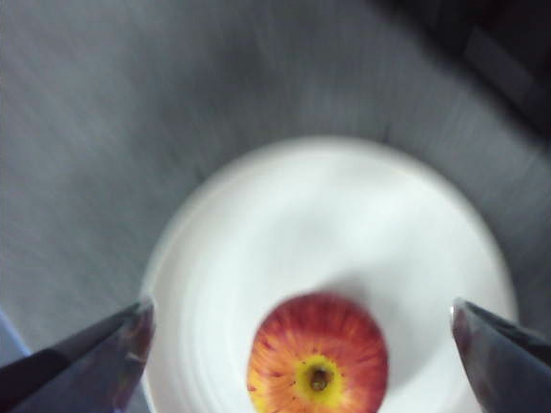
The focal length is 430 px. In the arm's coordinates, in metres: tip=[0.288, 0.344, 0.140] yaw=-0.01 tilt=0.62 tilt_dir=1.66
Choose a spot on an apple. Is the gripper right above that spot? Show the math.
Apple: at (318, 372)
Where the gripper would land: (313, 318)
Gap right in the image ≈ 0.002 m
Gap up in the image ≈ -0.023 m
Image right, in the arm's axes = (cos(yaw), sin(yaw)) = (cos(-0.01), sin(-0.01)) = (1.000, -0.010)
Image up, in the arm's axes = (-sin(yaw), cos(yaw)) = (0.010, 1.000)
Move = gap right × image right + gap up × image up = 0.002 × (1.000, -0.010) + (-0.023) × (0.010, 1.000) = (0.002, -0.023) m
Goal = tip + move = (0.288, 0.344) + (0.002, -0.023) = (0.290, 0.321) m
Distance to move = √(0.002² + (-0.023)²) = 0.023 m
Lined up (within 0.02 m)? 0.023 ≥ 0.02, so no
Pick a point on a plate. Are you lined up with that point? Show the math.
Plate: at (280, 238)
Where the gripper would land: (313, 318)
Gap right in the image ≈ -0.022 m
Gap up in the image ≈ 0.047 m
Image right, in the arm's axes = (cos(yaw), sin(yaw)) = (cos(-0.01), sin(-0.01)) = (1.000, -0.010)
Image up, in the arm's axes = (-sin(yaw), cos(yaw)) = (0.010, 1.000)
Move = gap right × image right + gap up × image up = -0.022 × (1.000, -0.010) + 0.047 × (0.010, 1.000) = (-0.022, 0.047) m
Goal = tip + move = (0.288, 0.344) + (-0.022, 0.047) = (0.266, 0.391) m
Distance to move = √((-0.022)² + 0.047²) = 0.052 m
Lined up (within 0.02 m)? 0.052 ≥ 0.02, so no
